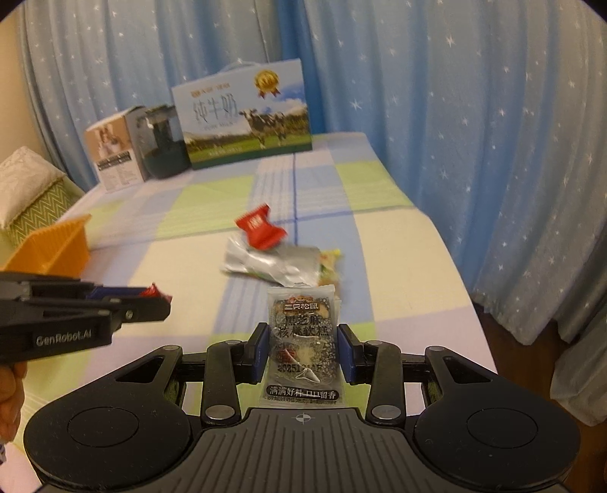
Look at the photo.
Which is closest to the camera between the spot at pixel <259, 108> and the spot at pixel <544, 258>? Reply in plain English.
When the spot at pixel <259, 108> and the spot at pixel <544, 258> are compared by distance to the camera, the closer is the spot at pixel <259, 108>.

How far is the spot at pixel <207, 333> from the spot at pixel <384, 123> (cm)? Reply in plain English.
Measured in 3D, the distance from the spot at pixel <207, 333> to the spot at pixel <384, 123> is 67.2 centimetres.

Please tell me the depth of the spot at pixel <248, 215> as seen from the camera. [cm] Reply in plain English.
The distance between the camera and the spot at pixel <248, 215> comes out to 35.2 centimetres.

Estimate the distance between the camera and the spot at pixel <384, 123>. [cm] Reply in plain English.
The spot at pixel <384, 123> appears at a camera distance of 66.6 centimetres.

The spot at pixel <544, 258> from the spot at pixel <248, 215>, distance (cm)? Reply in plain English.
The segment joining the spot at pixel <544, 258> and the spot at pixel <248, 215> has a length of 95.4 centimetres.

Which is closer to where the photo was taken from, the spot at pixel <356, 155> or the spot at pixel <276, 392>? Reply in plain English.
Of the spot at pixel <356, 155> and the spot at pixel <276, 392>, the lower depth value goes to the spot at pixel <276, 392>.

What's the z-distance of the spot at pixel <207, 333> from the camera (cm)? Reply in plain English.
The distance between the lens and the spot at pixel <207, 333> is 25.3 centimetres.

